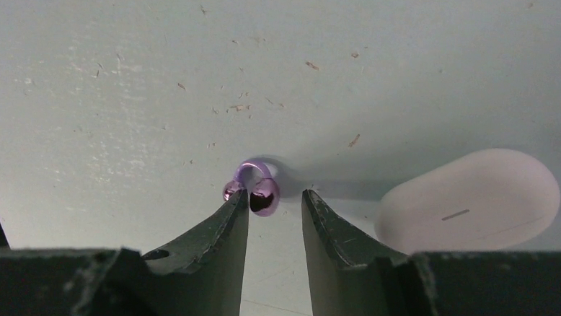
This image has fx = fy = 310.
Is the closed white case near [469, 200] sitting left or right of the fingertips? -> right
